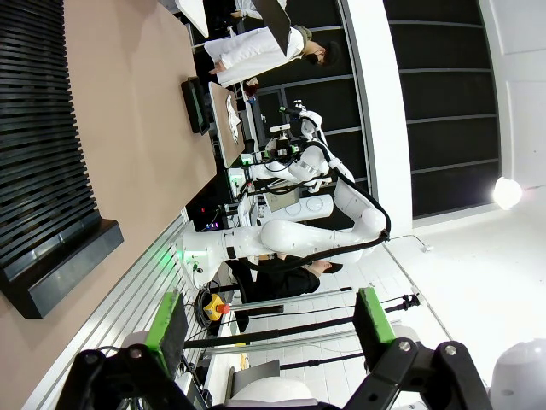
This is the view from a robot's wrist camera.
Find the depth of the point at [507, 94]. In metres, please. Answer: About 4.07 m.
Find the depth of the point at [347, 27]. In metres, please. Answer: About 4.13 m.
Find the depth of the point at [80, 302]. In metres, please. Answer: About 0.31 m.
